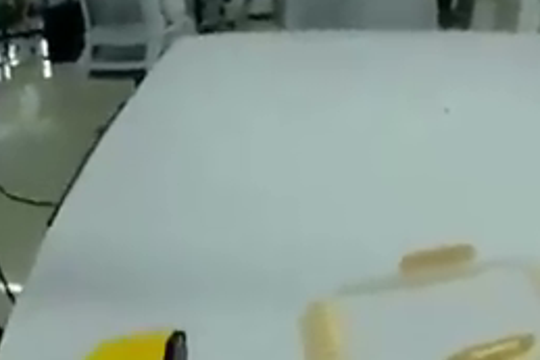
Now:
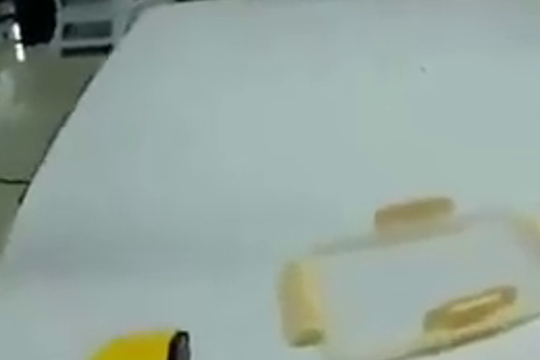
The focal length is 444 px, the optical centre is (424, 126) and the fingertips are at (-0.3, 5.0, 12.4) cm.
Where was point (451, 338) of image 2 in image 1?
out of view
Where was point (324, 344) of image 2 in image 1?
out of view
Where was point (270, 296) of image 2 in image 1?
[293, 333]
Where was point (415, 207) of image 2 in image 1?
[441, 253]
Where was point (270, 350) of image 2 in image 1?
out of view
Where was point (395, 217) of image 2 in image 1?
[421, 262]
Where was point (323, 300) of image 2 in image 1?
[346, 339]
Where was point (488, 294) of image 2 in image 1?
[507, 341]
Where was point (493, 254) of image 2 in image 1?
[512, 303]
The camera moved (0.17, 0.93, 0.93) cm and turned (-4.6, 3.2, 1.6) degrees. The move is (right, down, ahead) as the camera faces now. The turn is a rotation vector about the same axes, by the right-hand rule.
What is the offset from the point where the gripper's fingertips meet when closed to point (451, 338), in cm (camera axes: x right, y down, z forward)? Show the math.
In image 1: out of view, so can't triangulate
Depth by eye: about 24.0 cm
Right of the camera: about 1.6 cm
Down from the camera: about 12.5 cm
Offset = (right, down, depth) - fingertips = (1.6, 12.5, 24.0) - (-0.3, 5.0, 12.4) = (1.9, 7.5, 11.6) cm
If I closed now, would that point be between the fingertips? no
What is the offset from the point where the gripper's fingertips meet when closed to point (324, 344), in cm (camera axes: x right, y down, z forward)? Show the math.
In image 1: out of view, so can't triangulate
Depth by eye: about 23.5 cm
Right of the camera: about -5.9 cm
Down from the camera: about 12.9 cm
Offset = (right, down, depth) - fingertips = (-5.9, 12.9, 23.5) - (-0.3, 5.0, 12.4) = (-5.6, 7.9, 11.1) cm
If I closed now, would that point be between the fingertips? no
